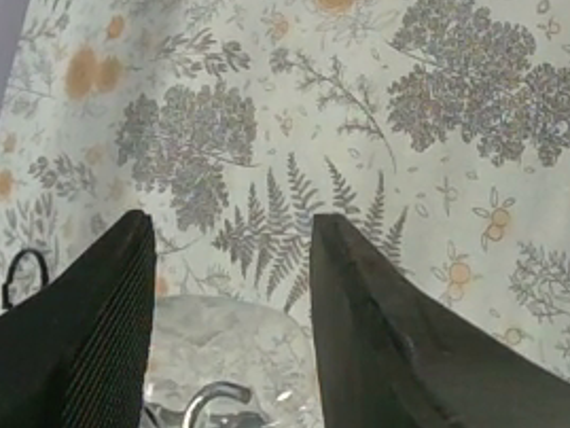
Point [304, 333]: less than 80 cm from camera? -> Yes
How much is the distance from point [350, 1] to point [306, 382]? Answer in a sentence. -> distance from point [350, 1] to point [306, 382] is roughly 23.1 cm
Which sits in front relative to the camera, point [482, 261] or point [306, 382]? Answer in a sentence. -> Of point [482, 261] and point [306, 382], the camera is closer to point [482, 261].
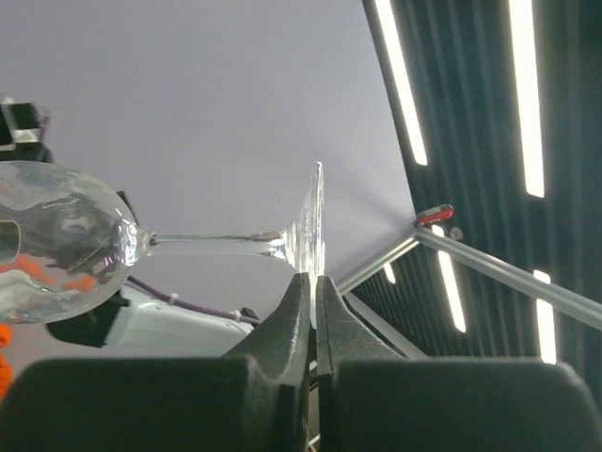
Point [485, 387]: less than 1.9 cm from camera? -> No
How much is the distance from point [260, 33] to point [485, 387]? Answer in a sentence. -> distance from point [260, 33] to point [485, 387] is roughly 83.4 cm
Which sits in front relative to the camera, point [502, 134] or point [260, 33]? Answer in a sentence. -> Of point [502, 134] and point [260, 33], the camera is closer to point [260, 33].
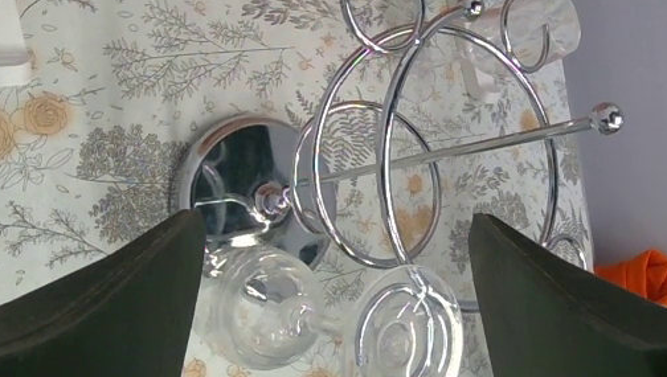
Point [612, 209]: less than 40 cm from camera? -> No
How much is the distance from point [659, 159] to point [612, 209]? Answer in a sentence. -> distance from point [659, 159] to point [612, 209] is roughly 10.3 cm
Which sits in front relative to the camera, point [659, 159] or point [136, 281]? Answer in a sentence. -> Of point [659, 159] and point [136, 281], the camera is closer to point [136, 281].
